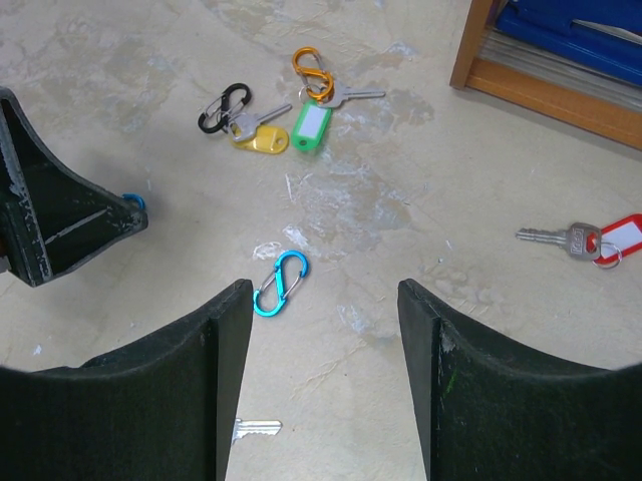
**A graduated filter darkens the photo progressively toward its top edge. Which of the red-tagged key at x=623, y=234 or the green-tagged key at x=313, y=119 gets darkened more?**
the green-tagged key

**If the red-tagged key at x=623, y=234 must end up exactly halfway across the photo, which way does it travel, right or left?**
left

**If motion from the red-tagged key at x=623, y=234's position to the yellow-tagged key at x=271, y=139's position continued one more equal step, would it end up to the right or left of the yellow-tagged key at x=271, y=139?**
left

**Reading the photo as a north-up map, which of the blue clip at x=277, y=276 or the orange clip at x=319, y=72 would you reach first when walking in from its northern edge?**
the orange clip

